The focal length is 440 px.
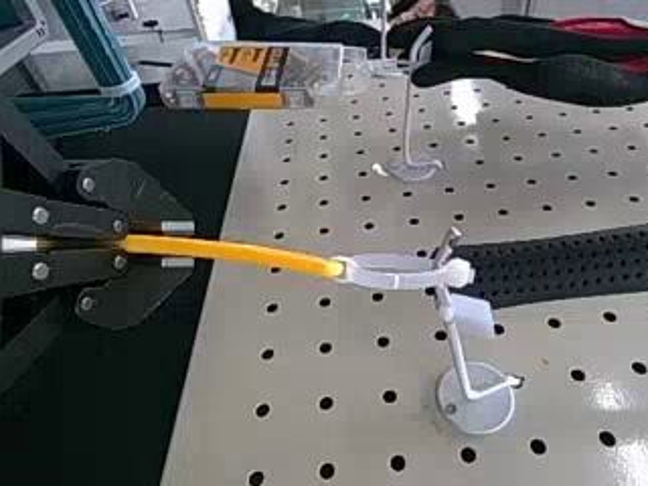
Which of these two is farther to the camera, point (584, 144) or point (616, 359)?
point (584, 144)

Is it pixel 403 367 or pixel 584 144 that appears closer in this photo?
pixel 403 367

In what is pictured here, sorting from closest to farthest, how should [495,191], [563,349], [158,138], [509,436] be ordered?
[509,436] < [563,349] < [495,191] < [158,138]

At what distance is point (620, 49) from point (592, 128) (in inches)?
4.42

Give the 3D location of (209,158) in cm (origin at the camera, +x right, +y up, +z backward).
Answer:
(-11.2, 8.4, -44.9)

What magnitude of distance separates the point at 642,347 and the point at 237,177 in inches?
11.06

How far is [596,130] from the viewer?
32.8 centimetres

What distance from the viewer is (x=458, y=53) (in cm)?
24.4

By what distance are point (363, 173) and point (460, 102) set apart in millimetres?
135

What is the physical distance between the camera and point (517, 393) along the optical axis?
0.189 meters

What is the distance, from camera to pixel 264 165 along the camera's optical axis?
1.150ft

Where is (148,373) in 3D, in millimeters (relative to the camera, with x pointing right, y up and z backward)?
(-90, -68, -239)

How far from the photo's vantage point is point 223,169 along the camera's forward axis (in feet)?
1.429

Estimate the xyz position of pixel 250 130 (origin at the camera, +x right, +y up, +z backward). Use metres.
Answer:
(-0.063, 0.099, -0.394)

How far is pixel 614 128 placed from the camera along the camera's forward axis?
328 mm

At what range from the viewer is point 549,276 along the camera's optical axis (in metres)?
0.145

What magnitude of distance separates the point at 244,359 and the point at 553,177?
236 millimetres

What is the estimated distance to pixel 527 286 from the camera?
5.74 inches

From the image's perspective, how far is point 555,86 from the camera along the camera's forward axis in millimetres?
219

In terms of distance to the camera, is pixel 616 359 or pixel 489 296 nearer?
pixel 489 296

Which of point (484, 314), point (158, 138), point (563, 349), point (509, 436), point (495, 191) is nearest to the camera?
point (484, 314)

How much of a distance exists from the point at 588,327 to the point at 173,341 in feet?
0.716

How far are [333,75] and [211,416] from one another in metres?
0.192
